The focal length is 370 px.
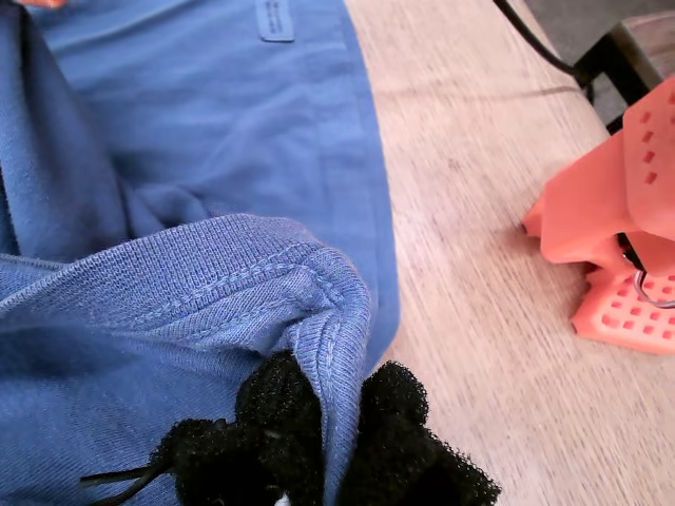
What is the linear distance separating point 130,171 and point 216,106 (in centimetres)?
6.0

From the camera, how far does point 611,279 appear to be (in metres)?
0.183

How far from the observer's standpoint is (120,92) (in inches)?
7.98

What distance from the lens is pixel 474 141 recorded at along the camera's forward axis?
0.228 metres

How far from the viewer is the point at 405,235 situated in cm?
20.0

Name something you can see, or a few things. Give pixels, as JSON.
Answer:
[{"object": "T-shirt", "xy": [210, 285]}]

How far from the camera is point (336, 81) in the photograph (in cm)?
22.7

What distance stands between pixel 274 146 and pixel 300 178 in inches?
0.96

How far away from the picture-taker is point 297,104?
21.7 cm

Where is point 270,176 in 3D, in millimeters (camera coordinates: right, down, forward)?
(-37, -39, 197)

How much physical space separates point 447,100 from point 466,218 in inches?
3.24

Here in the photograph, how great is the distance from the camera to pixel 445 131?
0.227 metres

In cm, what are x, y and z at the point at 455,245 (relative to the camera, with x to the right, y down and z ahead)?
(6.4, -0.3, 20.2)

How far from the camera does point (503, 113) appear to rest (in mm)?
239

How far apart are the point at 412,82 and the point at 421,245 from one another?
111mm
